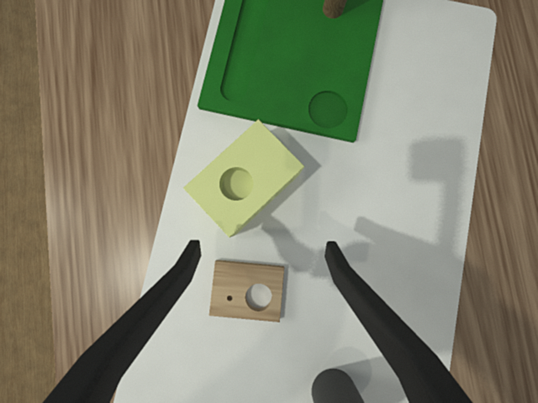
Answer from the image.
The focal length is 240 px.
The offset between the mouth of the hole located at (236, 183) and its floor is 1.3cm.
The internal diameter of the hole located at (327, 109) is 3.8cm.
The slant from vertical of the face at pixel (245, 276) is 90°.
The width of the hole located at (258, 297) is 2.4cm.
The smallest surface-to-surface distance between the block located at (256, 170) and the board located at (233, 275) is 2.4cm.
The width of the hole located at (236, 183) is 2.7cm.
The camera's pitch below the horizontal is 85°.
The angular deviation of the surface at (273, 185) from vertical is 90°.
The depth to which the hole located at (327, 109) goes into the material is 0.4cm.
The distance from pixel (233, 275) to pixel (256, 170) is 9.7cm.
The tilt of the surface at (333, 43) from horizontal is 0°.
